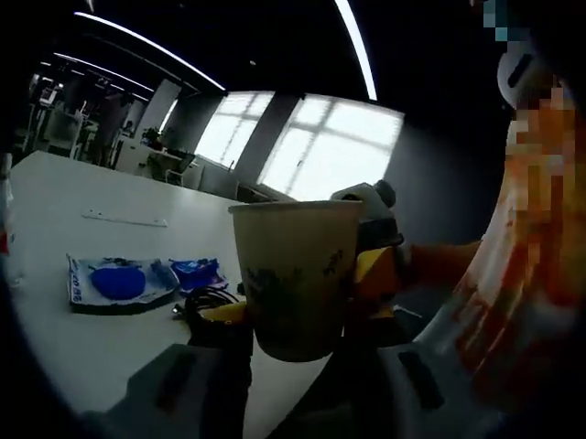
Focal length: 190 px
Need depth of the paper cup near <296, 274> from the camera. Its depth is about 70 mm.
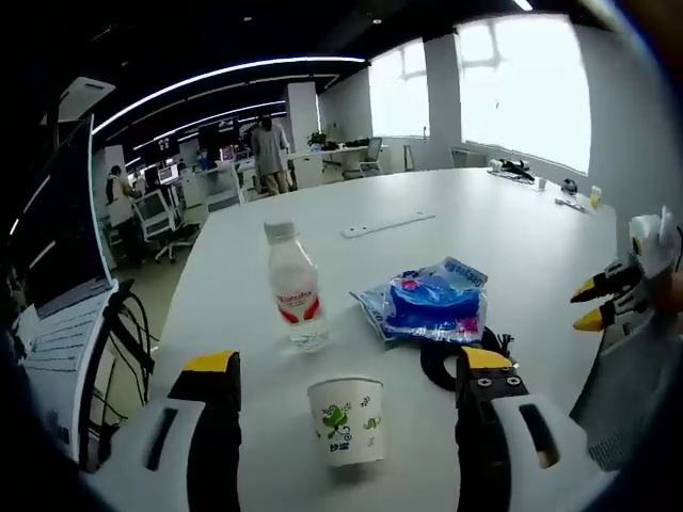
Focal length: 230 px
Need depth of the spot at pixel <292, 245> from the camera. Its depth is about 216 mm.
